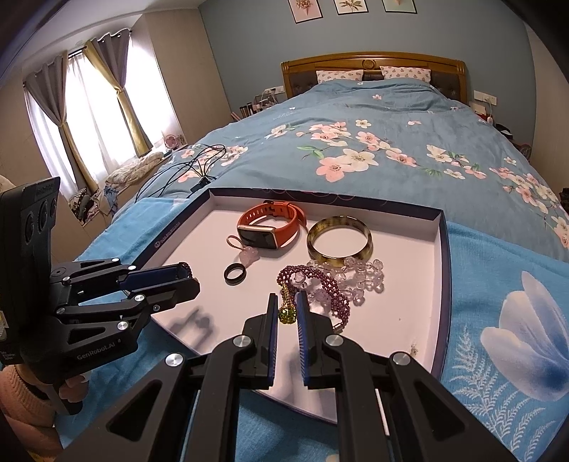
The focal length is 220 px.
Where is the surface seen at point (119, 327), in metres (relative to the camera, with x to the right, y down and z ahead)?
(-0.090, 0.044, 0.087)

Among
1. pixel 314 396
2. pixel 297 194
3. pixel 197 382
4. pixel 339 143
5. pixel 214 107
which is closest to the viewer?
pixel 197 382

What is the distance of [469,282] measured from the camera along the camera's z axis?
13.5 cm

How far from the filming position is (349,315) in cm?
15.2

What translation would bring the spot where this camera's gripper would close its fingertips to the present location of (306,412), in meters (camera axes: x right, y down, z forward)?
(0.009, 0.049, -0.041)

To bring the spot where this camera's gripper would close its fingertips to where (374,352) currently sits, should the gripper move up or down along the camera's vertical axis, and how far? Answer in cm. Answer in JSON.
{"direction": "down", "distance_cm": 3.5}

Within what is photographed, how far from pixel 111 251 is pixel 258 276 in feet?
1.042

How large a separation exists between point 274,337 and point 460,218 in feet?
1.199

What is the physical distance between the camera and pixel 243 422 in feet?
0.358

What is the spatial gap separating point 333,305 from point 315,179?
31.9 cm

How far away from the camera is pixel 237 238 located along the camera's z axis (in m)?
0.238

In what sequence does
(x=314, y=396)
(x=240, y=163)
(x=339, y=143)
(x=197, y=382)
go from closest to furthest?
(x=197, y=382), (x=314, y=396), (x=339, y=143), (x=240, y=163)

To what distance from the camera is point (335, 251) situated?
19.7cm

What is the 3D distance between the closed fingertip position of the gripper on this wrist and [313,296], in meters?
0.040

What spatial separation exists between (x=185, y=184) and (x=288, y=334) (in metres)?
0.712

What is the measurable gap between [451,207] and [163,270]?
1.395 ft

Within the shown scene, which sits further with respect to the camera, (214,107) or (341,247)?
(214,107)

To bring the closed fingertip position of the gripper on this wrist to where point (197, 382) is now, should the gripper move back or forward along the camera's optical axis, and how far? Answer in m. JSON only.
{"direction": "back", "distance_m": 0.064}

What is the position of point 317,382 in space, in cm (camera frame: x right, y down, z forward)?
(1.1, 4.8, 6.6)

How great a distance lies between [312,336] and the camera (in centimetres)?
8.3

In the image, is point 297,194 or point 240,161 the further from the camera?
point 240,161

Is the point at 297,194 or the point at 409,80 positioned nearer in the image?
the point at 297,194

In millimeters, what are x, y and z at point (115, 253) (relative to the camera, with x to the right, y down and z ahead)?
(-302, 12, 300)

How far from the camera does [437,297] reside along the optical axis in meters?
0.132

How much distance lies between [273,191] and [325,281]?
132mm

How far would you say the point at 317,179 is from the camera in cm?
41.9

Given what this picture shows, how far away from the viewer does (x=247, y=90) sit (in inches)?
84.77
